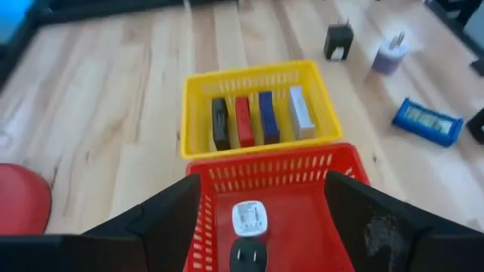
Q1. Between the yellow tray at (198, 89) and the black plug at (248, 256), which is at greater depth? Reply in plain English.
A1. Ranking the yellow tray at (198, 89) and the black plug at (248, 256) by depth, the farther comes out as the yellow tray.

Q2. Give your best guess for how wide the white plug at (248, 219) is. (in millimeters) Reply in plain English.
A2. For the white plug at (248, 219), the width is 30 millimeters.

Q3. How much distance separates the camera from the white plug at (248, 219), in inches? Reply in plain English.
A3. In camera coordinates, the white plug at (248, 219) has a depth of 8.3 inches.

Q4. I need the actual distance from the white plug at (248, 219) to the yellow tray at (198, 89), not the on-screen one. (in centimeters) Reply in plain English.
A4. The white plug at (248, 219) and the yellow tray at (198, 89) sit about 16.5 centimeters from each other.

